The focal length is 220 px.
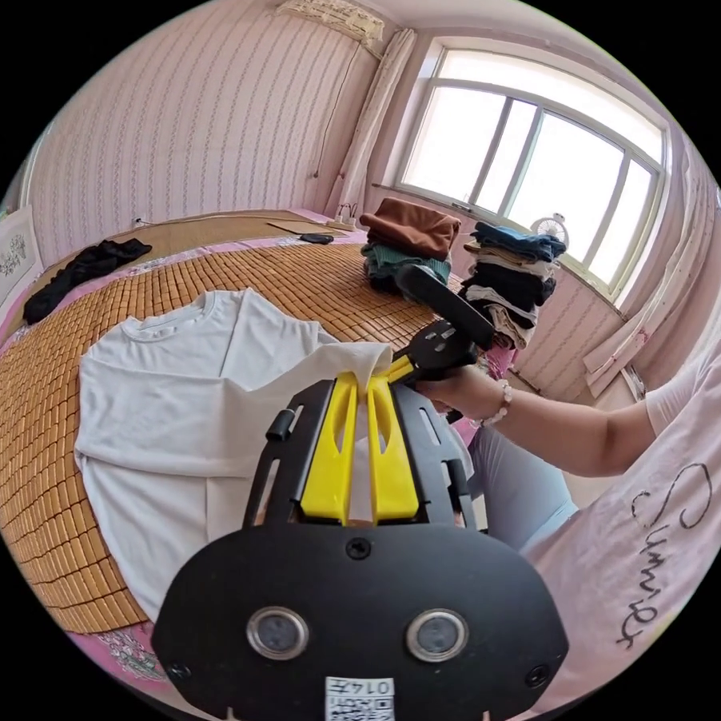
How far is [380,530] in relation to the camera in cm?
4.7

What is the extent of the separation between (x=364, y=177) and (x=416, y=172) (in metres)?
0.512

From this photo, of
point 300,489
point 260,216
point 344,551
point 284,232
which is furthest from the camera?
point 260,216

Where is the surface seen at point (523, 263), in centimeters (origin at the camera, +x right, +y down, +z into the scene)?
(49.7, -30.7, 54.8)

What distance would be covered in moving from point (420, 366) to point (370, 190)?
2.367 m

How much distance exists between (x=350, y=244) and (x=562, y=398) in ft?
6.412

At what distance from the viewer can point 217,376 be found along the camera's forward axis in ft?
1.029

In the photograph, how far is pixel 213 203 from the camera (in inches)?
51.83

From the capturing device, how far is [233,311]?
451 mm

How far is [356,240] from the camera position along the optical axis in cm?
121.8

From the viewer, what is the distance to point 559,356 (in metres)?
1.299

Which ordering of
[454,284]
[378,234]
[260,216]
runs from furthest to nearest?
[260,216] > [454,284] > [378,234]

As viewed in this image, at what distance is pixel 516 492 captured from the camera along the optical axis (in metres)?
0.346

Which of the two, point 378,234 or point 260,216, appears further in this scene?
point 260,216

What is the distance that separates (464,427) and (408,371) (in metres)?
0.257

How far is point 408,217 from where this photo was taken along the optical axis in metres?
0.694

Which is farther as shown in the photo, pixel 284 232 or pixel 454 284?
pixel 284 232

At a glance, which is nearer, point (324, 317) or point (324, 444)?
point (324, 444)

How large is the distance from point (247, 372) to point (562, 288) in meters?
1.871

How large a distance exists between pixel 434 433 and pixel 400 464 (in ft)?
0.067

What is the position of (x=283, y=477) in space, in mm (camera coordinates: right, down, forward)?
(-26, 38, 66)

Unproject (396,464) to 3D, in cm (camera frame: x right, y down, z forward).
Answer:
(1.2, 3.6, 7.1)

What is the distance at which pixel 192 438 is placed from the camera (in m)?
0.223
